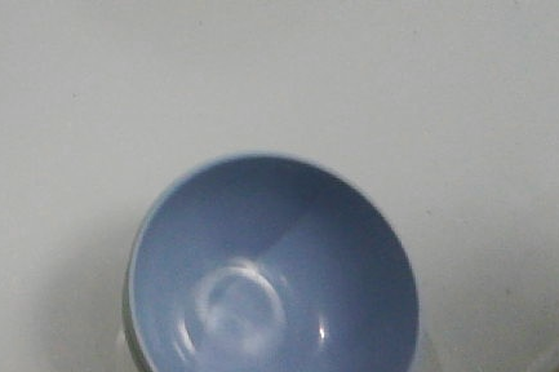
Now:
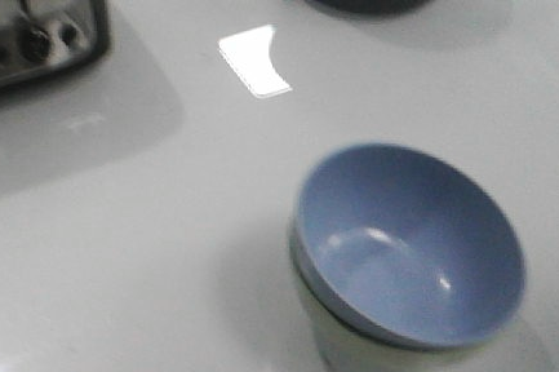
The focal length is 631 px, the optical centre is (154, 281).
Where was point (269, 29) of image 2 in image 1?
out of view
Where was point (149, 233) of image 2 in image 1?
out of view
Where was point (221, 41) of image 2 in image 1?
out of view
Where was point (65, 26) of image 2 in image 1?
out of view
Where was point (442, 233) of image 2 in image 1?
[312, 243]
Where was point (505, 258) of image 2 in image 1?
[391, 290]
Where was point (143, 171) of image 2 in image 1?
out of view
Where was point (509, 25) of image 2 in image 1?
out of view
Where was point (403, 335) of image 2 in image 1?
out of view
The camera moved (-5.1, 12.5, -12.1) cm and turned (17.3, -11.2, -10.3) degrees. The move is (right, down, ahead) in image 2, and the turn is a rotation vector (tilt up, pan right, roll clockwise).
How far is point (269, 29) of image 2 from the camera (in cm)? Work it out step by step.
In image 1: out of view, so can't triangulate
Depth by eye: about 60.5 cm
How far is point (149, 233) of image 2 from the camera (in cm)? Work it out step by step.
In image 1: out of view, so can't triangulate
Depth by eye: about 46.1 cm
